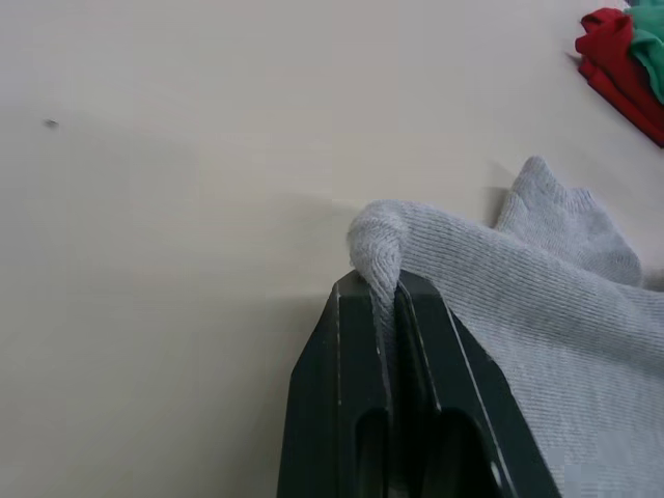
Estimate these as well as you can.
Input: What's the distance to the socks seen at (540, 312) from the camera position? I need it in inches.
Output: 4.4 in
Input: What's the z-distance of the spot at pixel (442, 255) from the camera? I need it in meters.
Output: 0.099 m
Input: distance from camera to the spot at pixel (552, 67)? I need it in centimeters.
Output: 31.7 cm
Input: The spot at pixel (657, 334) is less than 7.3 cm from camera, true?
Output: No
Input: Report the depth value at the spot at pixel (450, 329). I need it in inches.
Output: 2.7 in
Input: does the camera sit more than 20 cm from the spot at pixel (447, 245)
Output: No
